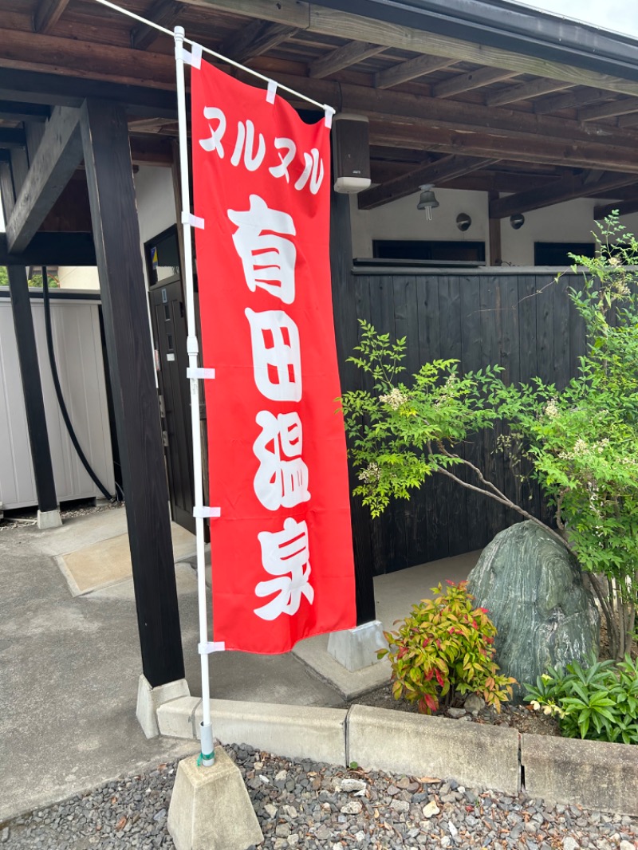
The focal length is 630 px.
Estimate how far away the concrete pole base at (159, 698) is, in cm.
306.8
